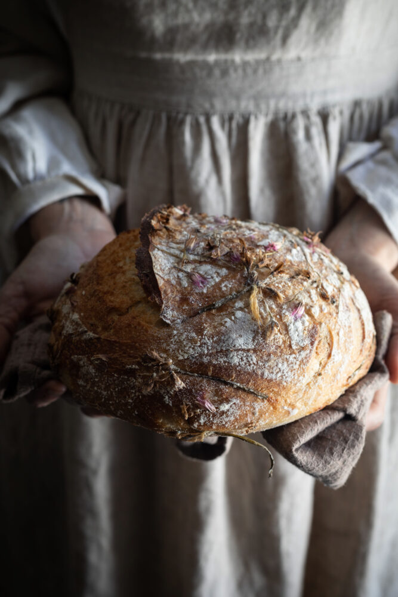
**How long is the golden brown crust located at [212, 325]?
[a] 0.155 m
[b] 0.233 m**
[b] 0.233 m

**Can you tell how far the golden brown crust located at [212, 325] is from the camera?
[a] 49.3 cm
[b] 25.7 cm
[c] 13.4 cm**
[a] 49.3 cm

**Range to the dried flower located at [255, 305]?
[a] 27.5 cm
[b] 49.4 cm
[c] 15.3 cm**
[b] 49.4 cm

